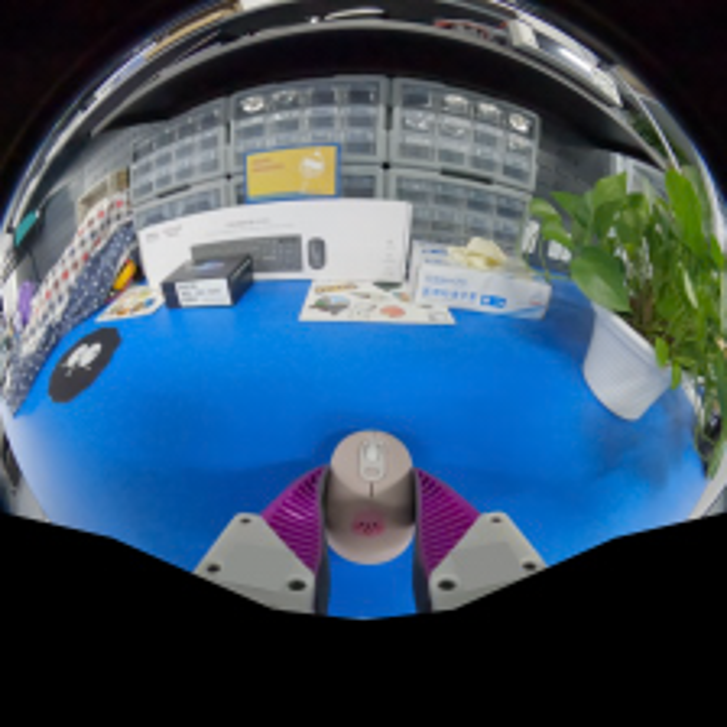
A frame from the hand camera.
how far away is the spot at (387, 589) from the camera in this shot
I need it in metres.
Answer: 0.133 m
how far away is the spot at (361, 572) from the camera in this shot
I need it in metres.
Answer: 0.143 m
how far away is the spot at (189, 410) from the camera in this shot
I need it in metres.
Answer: 0.240 m
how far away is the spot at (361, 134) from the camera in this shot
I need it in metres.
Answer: 0.361 m
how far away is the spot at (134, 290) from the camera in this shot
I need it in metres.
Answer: 0.487 m
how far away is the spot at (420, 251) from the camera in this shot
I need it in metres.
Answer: 0.409 m
